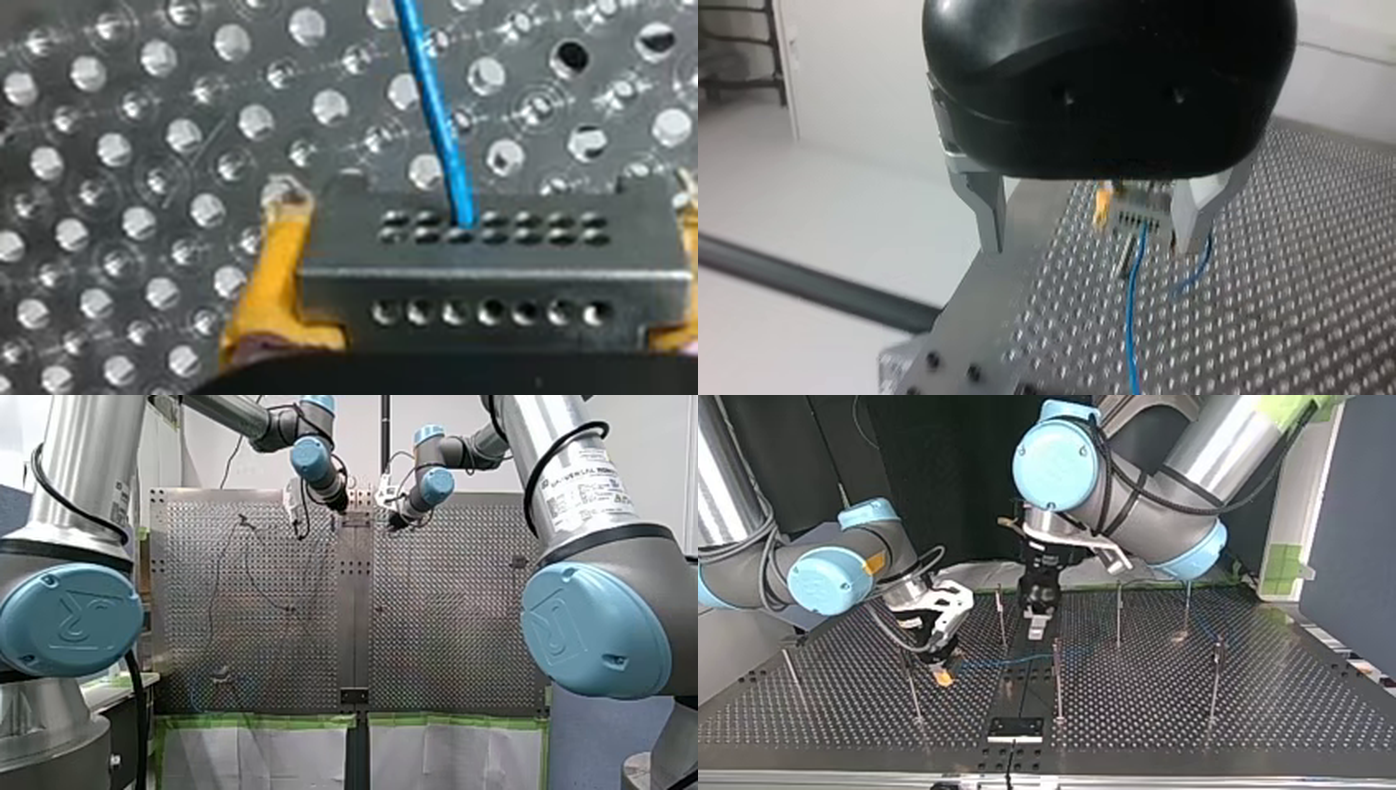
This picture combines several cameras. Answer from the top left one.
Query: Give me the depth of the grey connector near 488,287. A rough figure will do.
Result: About 11 centimetres from the camera.
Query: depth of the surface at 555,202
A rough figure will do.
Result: Around 12 centimetres.
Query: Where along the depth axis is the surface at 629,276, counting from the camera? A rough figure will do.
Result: I'd say 11 centimetres.
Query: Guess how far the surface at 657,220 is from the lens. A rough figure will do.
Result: Approximately 12 centimetres.
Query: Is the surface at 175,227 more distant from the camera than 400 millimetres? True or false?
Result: False.
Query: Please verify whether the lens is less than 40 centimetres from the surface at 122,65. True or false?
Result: True.
